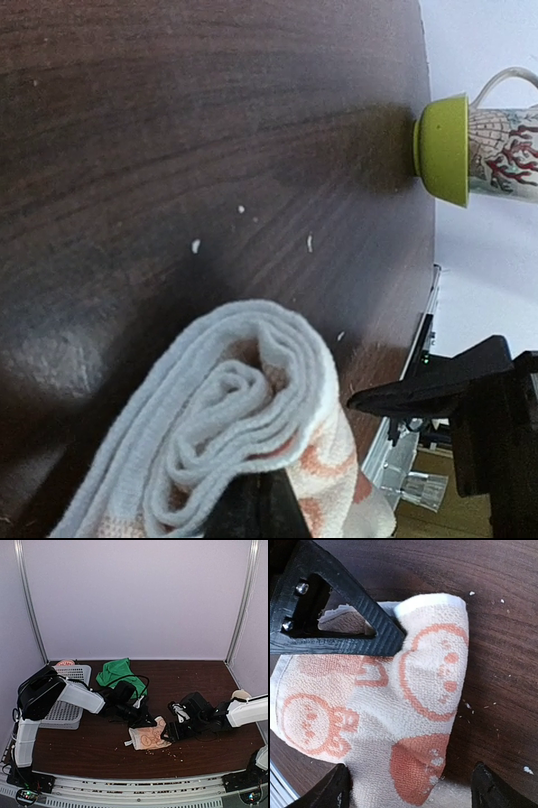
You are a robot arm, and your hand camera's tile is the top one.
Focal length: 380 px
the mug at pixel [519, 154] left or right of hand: right
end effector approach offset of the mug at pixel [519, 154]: 8.2 inches
